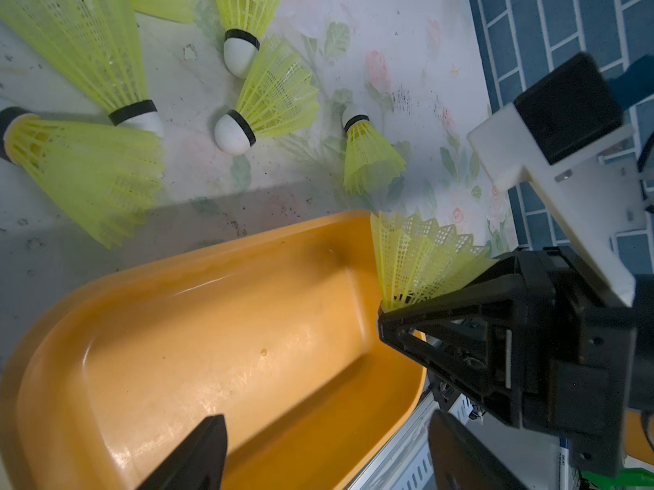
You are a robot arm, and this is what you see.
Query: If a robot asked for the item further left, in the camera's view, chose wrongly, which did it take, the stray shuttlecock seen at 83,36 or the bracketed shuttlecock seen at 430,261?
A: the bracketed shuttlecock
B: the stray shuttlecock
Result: A
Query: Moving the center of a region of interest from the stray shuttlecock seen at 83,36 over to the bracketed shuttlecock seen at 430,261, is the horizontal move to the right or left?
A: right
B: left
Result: A
